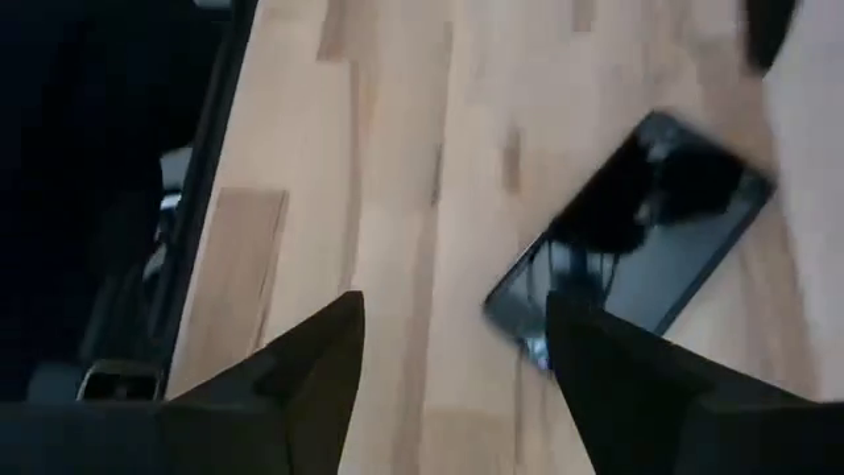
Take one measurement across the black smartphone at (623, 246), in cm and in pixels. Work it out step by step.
Real size ≈ 7.5 cm
Edge pixels: (573, 201), (686, 302)
Apparent size = √((686 - 573)² + (302 - 201)²) = 152 px
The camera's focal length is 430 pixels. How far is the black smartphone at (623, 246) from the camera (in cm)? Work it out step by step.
Distance from the camera = focal length × real size / apparent size = 430 × 7.5 / 152 = 21.2 cm
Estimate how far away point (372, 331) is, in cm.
22.5
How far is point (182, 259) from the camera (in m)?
0.252
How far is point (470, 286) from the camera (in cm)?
22.6
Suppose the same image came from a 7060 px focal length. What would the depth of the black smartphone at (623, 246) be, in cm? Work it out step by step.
Distance from the camera = focal length × real size / apparent size = 7060 × 7.5 / 152 = 348.4 cm
